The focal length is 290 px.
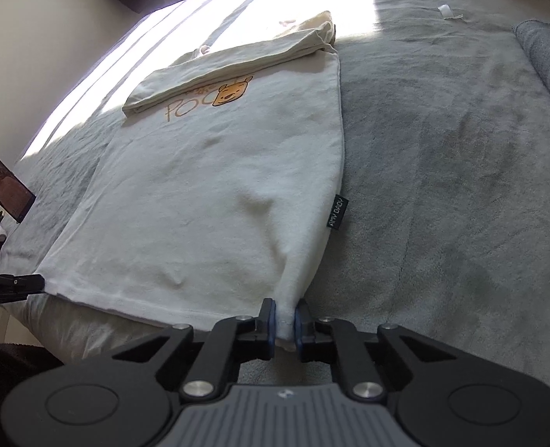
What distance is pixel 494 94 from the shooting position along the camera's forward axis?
0.190m

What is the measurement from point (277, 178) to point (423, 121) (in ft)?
0.420

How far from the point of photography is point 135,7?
168.7cm

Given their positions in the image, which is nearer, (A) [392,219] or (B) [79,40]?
(A) [392,219]

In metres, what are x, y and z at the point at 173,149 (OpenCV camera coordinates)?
(-0.115, -0.084, 0.305)

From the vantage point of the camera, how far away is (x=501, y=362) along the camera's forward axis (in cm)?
10.2

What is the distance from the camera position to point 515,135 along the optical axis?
0.162 meters

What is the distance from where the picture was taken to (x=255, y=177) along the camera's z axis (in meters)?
0.232

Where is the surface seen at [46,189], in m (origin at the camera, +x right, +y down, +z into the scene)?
(-0.474, -0.076, 0.456)

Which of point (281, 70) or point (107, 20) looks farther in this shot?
point (107, 20)

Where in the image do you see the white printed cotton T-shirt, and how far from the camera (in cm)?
(218,195), 23.7 cm

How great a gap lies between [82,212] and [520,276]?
454 millimetres

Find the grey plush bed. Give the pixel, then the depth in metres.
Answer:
[455,211], 0.156 metres

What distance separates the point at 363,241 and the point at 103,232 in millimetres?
267

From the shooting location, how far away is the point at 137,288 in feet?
0.712

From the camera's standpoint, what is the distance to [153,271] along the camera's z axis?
220 millimetres

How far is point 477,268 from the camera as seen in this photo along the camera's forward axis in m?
0.133

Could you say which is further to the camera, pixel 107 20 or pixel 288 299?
pixel 107 20

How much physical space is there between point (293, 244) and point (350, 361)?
113 millimetres
